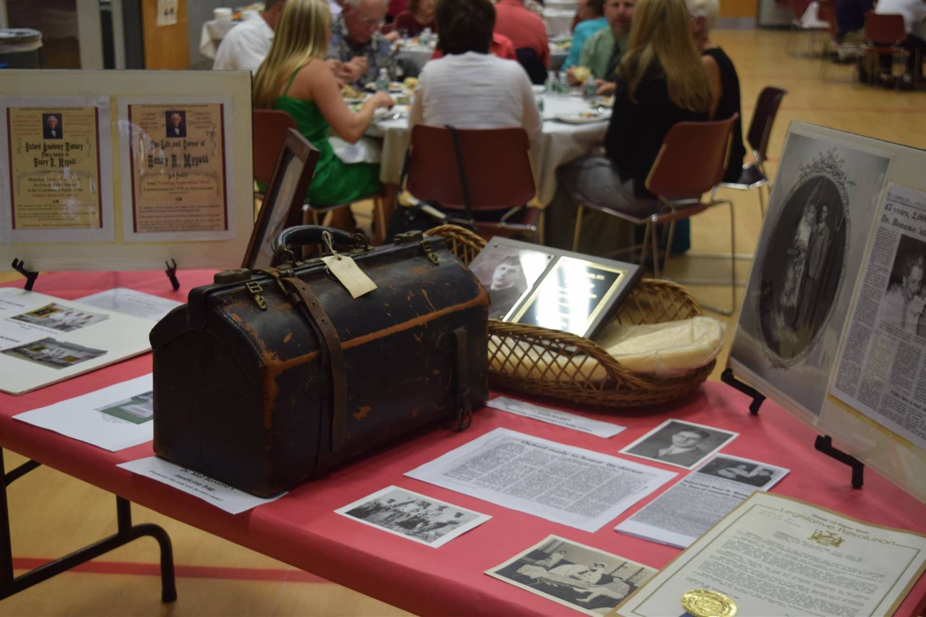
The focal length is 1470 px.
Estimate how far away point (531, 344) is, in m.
1.83
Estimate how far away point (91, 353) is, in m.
1.94
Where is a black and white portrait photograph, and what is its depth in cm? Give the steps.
Position in the image: (807, 264)
Opposite edges: (776, 397), (837, 130)
Apparent size = sqrt((837 - 776)^2 + (397 - 130)^2) = 274 px
Real size ≈ 32.3 cm
Depth = focal length * real size / apparent size = 1470 * 32.3 / 274 = 173.3 cm
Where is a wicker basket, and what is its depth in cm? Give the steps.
Position in the image: (578, 353)
Opposite edges: (428, 233), (706, 378)
Apparent size = sqrt((706 - 428)^2 + (378 - 233)^2) = 314 px
Real size ≈ 39.0 cm
Depth = focal length * real size / apparent size = 1470 * 39.0 / 314 = 182.6 cm
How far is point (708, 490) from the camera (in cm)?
160.7
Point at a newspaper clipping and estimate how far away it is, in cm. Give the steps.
Position in the image: (544, 478)
Opposite edges: (407, 473), (674, 476)
Apparent size = sqrt((674 - 407)^2 + (476 - 473)^2) = 267 px
Real size ≈ 29.7 cm
Depth = focal length * real size / apparent size = 1470 * 29.7 / 267 = 163.5 cm
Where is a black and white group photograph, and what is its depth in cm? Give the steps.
Position in the image: (414, 516)
Opposite edges: (334, 511), (490, 518)
Apparent size = sqrt((490 - 334)^2 + (518 - 511)^2) = 156 px
Real size ≈ 16.4 cm
Depth = focal length * real size / apparent size = 1470 * 16.4 / 156 = 154.5 cm
